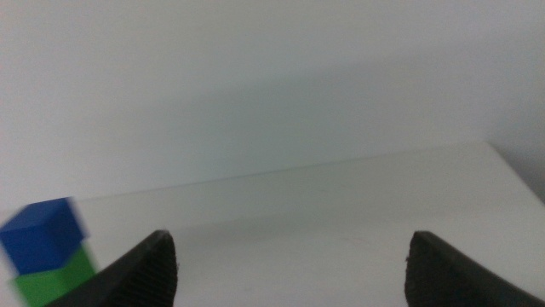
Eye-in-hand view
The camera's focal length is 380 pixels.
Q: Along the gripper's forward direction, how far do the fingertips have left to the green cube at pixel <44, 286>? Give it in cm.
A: approximately 20.3 centimeters
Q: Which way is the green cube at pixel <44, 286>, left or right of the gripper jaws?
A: left
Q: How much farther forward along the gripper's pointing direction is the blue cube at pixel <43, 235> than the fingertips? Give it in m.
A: approximately 0.208 meters
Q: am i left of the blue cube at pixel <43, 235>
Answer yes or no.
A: no
